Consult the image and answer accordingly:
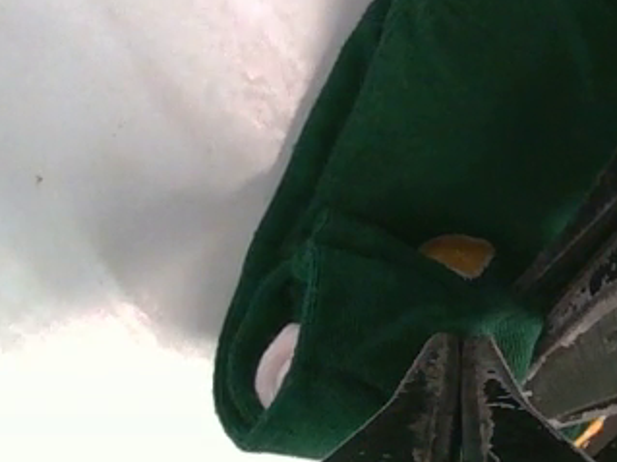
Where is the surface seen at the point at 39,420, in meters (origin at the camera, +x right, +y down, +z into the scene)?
(-0.049, 0.035, 0.165)

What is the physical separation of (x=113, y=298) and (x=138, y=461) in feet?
0.12

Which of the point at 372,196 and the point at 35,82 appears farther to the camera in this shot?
the point at 372,196

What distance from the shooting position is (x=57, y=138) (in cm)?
14.8

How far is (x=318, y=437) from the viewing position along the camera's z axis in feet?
0.49

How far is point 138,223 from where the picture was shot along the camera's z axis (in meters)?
0.16

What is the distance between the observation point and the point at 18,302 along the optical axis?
15.6cm

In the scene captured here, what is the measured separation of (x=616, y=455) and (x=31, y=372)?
0.18 meters

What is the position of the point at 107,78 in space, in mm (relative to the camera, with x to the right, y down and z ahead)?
(-32, -25, 148)

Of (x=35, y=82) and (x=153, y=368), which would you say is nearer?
(x=35, y=82)

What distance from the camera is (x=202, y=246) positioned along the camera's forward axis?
0.542ft

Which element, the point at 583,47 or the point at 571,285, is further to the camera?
the point at 583,47

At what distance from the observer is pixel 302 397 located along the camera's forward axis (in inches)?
5.82

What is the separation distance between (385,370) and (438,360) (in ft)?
0.09

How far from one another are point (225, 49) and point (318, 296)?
0.154 ft

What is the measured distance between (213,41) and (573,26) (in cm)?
7.5

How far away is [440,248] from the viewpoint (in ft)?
0.56

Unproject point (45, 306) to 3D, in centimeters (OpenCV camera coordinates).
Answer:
(-4.5, 1.3, 15.8)

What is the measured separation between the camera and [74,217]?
6.07 inches

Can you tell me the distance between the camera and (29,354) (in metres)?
0.16
